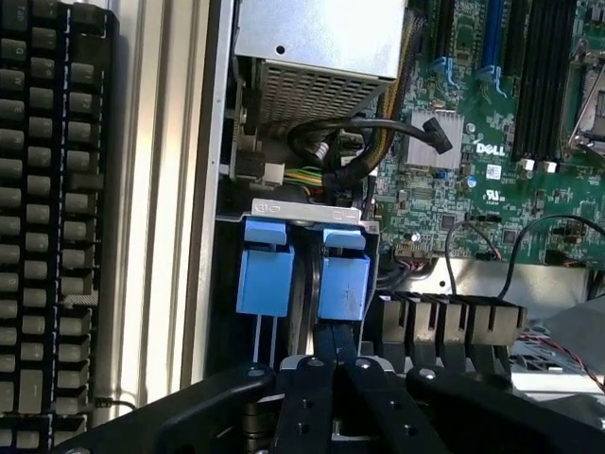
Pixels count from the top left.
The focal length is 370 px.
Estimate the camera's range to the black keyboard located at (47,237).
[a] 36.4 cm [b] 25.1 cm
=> b
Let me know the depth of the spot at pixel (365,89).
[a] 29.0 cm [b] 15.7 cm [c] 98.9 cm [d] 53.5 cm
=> b
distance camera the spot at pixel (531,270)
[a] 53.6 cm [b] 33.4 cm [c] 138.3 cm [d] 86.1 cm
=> b
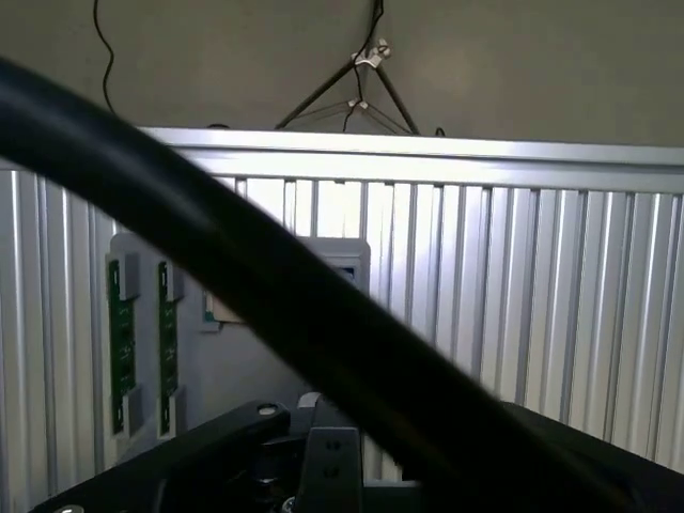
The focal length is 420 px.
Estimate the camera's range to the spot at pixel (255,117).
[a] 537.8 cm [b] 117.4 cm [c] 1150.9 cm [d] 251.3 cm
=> b
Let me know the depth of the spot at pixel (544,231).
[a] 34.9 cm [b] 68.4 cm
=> a
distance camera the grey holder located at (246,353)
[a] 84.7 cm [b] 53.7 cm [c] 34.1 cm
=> c
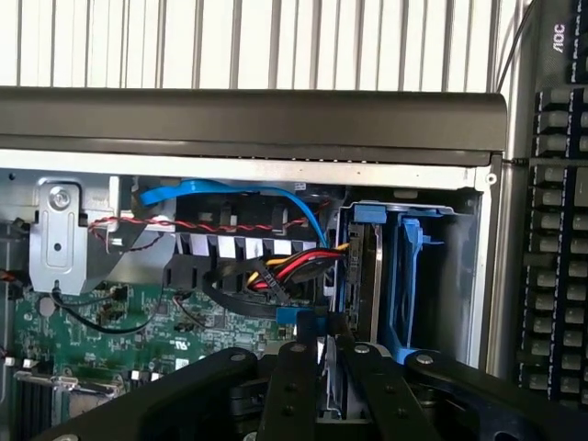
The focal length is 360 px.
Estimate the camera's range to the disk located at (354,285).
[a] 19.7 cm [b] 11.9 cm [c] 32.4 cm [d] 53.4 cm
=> a
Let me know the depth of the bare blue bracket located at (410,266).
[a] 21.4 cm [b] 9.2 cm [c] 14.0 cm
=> a
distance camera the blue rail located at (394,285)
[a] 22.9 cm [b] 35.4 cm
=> a
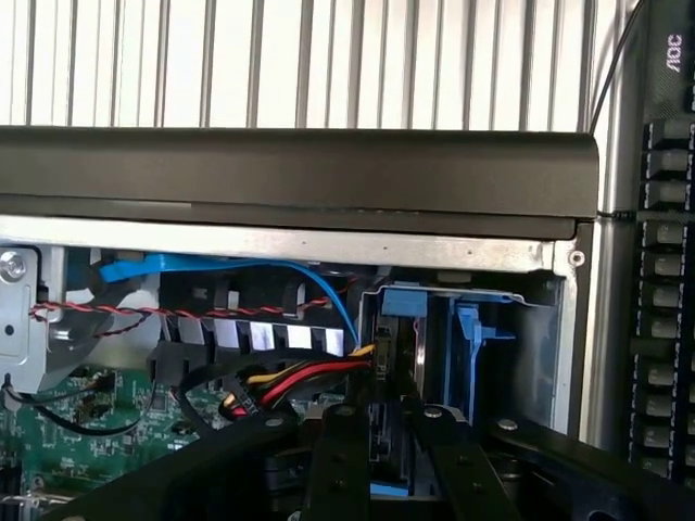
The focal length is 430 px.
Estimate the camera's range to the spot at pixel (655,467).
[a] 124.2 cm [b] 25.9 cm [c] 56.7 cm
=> b
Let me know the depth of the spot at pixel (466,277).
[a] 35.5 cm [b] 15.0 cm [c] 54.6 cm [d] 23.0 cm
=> b
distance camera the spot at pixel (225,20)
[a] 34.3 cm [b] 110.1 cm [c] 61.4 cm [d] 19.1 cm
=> a
